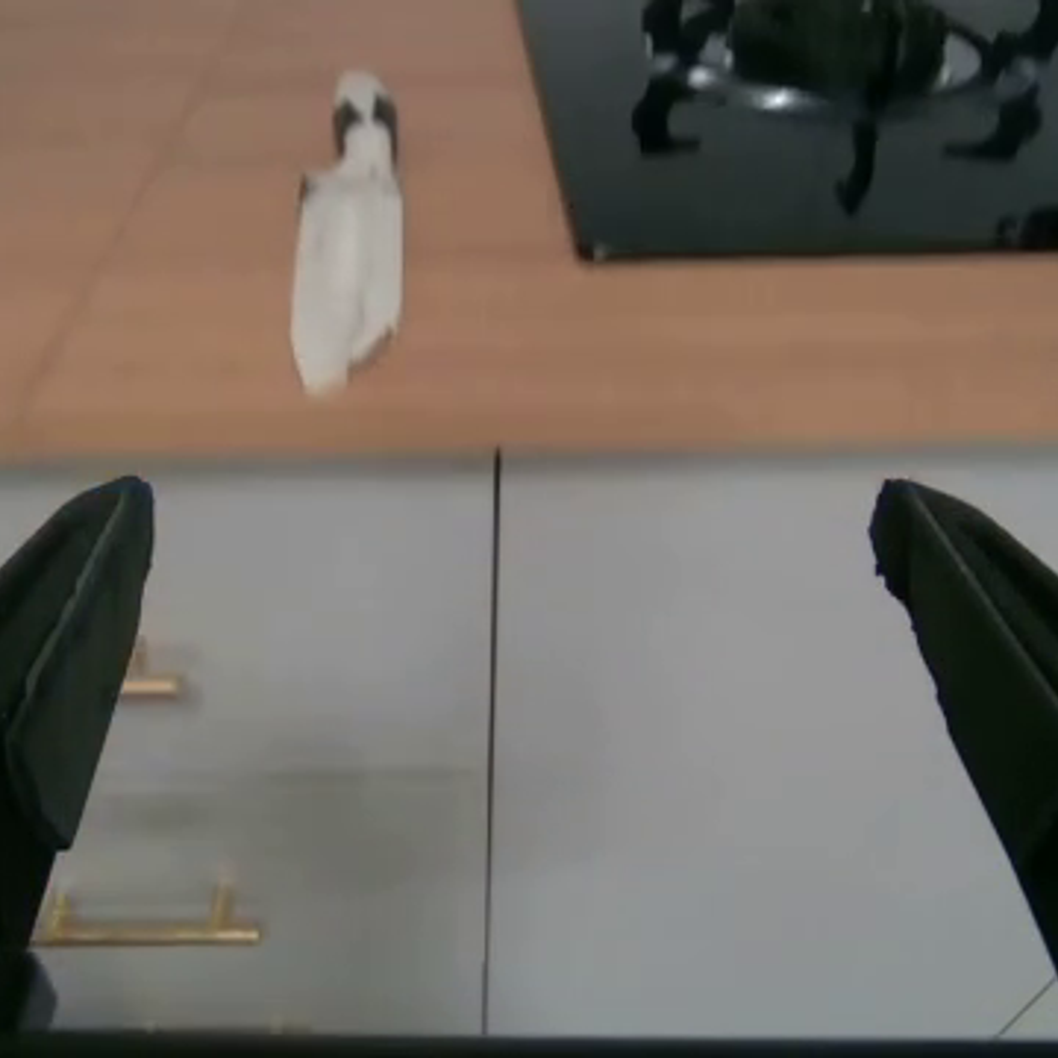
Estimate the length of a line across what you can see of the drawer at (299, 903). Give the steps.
Real span ≈ 26.6 cm
Edges: (72, 903), (483, 903)
Apparent span = 483 - 72 = 411 px
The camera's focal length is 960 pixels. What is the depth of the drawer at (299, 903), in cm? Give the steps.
Depth = focal length × real span / apparent span = 960 × 26.6 / 411 = 62.1 cm
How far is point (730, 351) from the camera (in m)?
0.314
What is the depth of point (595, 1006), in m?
0.796
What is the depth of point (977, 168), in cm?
39.7
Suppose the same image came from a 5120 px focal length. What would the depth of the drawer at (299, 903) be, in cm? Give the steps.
Depth = focal length × real span / apparent span = 5120 × 26.6 / 411 = 331.4 cm
